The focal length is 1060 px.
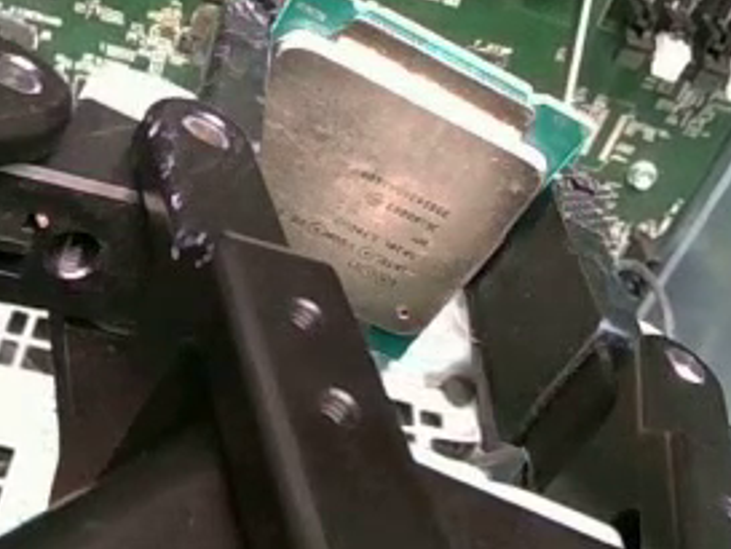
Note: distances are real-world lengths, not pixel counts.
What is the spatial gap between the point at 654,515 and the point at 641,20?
17.4cm

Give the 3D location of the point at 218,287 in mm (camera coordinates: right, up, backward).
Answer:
(-12, -1, -88)

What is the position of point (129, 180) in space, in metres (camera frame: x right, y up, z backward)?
(-0.024, 0.010, -0.108)

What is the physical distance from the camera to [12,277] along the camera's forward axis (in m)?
0.104

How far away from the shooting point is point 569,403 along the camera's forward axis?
128 mm

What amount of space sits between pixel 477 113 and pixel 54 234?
0.064 metres

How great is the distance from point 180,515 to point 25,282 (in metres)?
0.040

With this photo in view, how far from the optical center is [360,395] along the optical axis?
0.083 m

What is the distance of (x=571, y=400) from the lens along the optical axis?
12.8cm

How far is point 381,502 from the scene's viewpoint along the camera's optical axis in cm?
7.4

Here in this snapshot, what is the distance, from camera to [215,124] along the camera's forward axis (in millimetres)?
115

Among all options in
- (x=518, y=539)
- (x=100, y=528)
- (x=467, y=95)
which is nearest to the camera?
(x=100, y=528)

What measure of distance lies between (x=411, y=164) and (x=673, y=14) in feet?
0.431

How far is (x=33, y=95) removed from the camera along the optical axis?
0.332 feet

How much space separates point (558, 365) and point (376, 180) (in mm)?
36

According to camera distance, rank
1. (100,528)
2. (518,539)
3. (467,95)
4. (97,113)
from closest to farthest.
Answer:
1. (100,528)
2. (518,539)
3. (97,113)
4. (467,95)

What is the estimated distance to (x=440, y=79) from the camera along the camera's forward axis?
0.471ft

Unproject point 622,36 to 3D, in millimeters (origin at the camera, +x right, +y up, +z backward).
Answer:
(64, 60, -264)

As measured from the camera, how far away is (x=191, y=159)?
4.17 inches

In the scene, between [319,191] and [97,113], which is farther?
[319,191]

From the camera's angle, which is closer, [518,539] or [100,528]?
[100,528]
